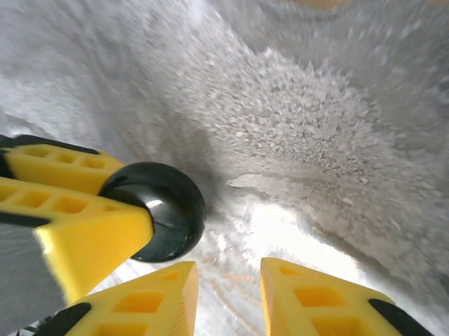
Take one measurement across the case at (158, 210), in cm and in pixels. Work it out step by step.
Actual size ≈ 4.6 cm
Edge pixels: (135, 163), (181, 255)
Apparent size = √((181 − 135)² + (255 − 163)²) = 103 px
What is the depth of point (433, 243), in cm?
7.8
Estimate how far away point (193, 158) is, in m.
0.136
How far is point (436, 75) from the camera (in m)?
0.069
